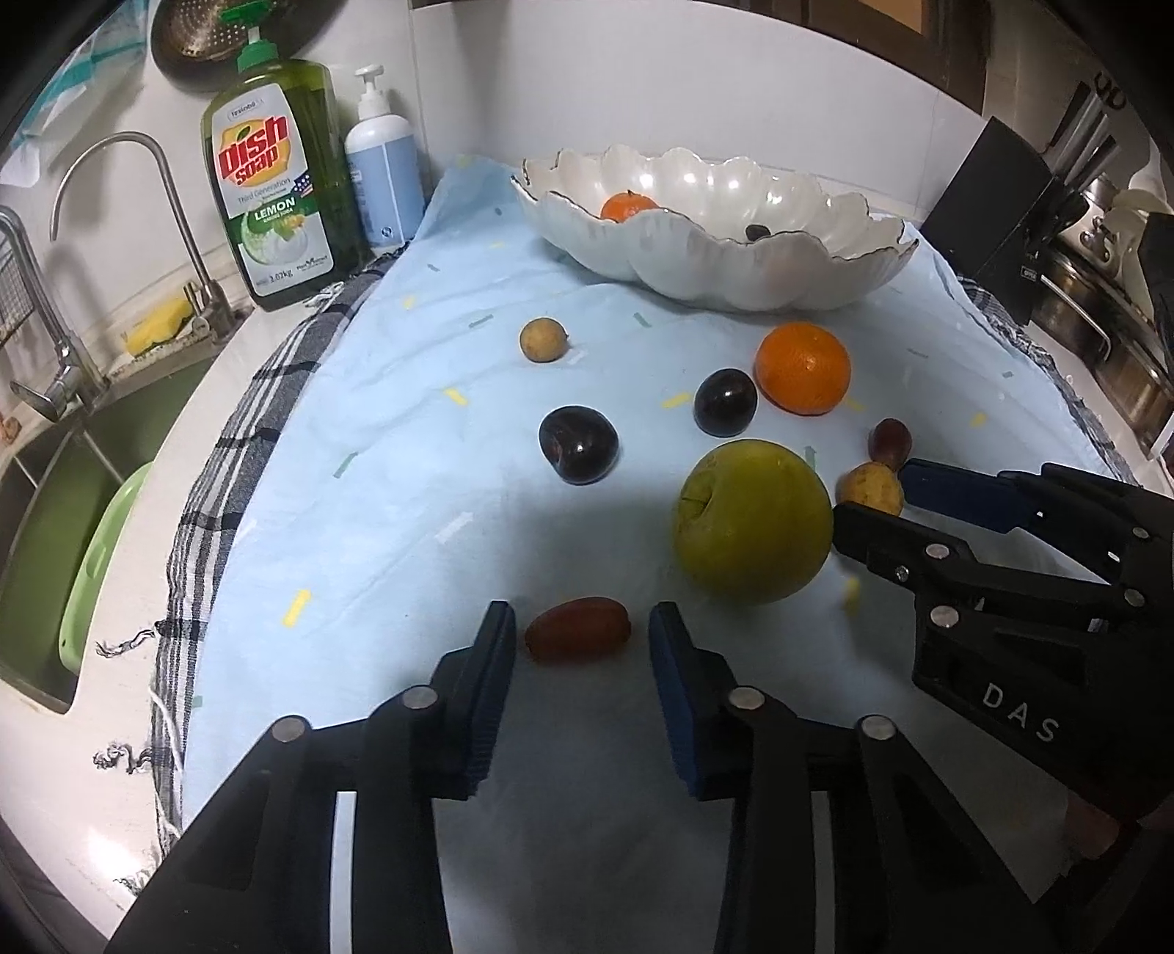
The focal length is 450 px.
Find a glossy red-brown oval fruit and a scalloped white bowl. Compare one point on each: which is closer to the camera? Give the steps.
Glossy red-brown oval fruit: pixel (593, 627), depth ≈ 11.7 cm
Scalloped white bowl: pixel (825, 253), depth ≈ 16.7 cm
Depths: 11.7 < 16.7
Closer: glossy red-brown oval fruit
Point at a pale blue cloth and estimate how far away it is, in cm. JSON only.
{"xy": [409, 498], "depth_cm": 15.9}
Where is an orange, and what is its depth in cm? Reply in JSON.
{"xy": [800, 362], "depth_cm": 17.1}
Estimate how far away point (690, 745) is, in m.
0.07
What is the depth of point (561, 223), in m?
0.21
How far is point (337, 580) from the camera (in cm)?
13.7
